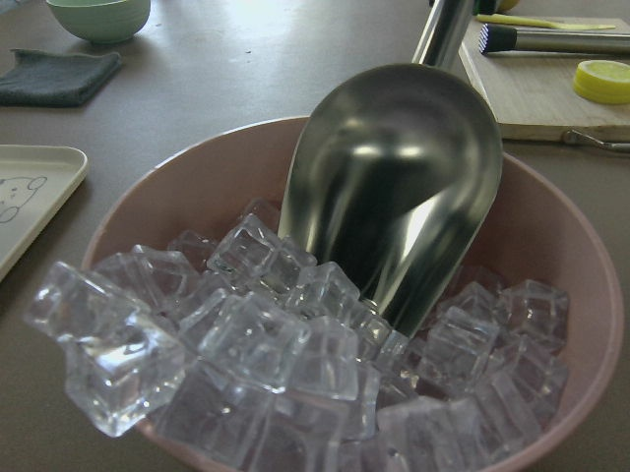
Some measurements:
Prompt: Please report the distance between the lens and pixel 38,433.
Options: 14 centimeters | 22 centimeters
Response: 22 centimeters

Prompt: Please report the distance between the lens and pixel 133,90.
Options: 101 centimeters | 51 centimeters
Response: 51 centimeters

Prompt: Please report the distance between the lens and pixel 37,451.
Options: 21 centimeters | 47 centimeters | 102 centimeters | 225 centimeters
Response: 21 centimeters

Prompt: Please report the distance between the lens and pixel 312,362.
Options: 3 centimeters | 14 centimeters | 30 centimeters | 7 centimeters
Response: 14 centimeters

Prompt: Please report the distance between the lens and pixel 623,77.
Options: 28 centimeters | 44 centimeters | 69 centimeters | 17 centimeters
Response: 44 centimeters

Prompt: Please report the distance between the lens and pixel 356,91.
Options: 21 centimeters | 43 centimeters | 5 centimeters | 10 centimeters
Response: 21 centimeters

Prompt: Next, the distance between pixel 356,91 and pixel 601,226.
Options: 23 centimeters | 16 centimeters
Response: 23 centimeters

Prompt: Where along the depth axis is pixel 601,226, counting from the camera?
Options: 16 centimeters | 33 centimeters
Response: 33 centimeters

